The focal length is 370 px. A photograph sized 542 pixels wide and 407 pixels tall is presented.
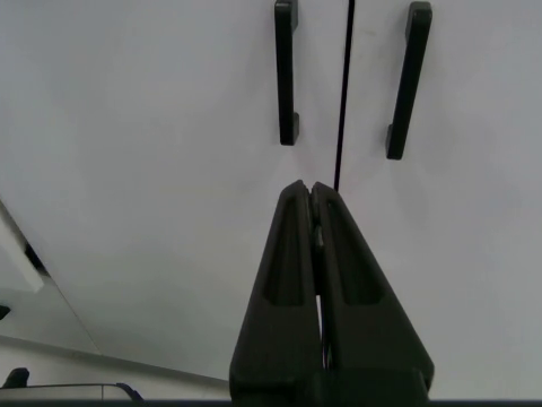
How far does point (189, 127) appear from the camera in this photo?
11.23 inches

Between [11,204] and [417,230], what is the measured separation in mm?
424

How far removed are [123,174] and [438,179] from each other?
267 mm

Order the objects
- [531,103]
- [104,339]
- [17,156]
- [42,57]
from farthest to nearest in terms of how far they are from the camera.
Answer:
[104,339], [17,156], [42,57], [531,103]

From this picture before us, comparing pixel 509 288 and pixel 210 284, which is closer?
pixel 509 288

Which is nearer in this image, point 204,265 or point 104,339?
point 204,265

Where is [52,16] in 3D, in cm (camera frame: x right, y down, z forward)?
(-14.7, -12.6, 25.0)

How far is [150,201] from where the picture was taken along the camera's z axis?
0.354 meters

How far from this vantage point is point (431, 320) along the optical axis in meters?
0.369

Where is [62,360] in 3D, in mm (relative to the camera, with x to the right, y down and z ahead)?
(-421, 317, 753)

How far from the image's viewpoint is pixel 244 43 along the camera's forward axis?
0.232m

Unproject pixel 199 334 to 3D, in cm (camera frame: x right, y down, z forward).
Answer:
(-10.0, 18.3, 51.9)

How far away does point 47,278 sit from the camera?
0.514m

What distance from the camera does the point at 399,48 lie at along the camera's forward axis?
213 millimetres

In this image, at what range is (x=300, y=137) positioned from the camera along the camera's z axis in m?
0.268

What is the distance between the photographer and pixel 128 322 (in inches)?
21.46

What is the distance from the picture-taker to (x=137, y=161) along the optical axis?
0.323 m

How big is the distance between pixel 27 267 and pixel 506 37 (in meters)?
0.579

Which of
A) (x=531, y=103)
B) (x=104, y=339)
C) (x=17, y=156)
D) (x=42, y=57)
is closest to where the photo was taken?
(x=531, y=103)

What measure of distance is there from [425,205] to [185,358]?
46.8 centimetres

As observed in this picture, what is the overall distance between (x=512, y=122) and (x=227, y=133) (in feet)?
0.635

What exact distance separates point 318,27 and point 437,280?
0.244 meters
